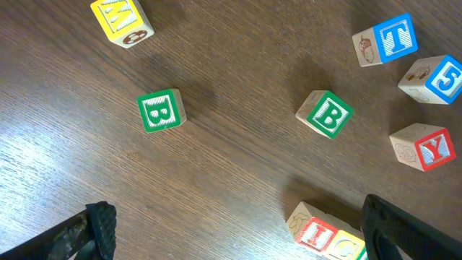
From the camera, which is not to the left of the other, the yellow block at (119, 18) or the wooden cube at (421, 141)?

the wooden cube

From the camera's perspective, if the gripper moves sideways to knock the wooden cube at (421, 141) aside, is the gripper side closest to the wooden cube at (421, 141) its right or left?

right

Scanning the photo from top to bottom, do you reach the yellow block at (119, 18) before the wooden cube at (421, 141)?

yes

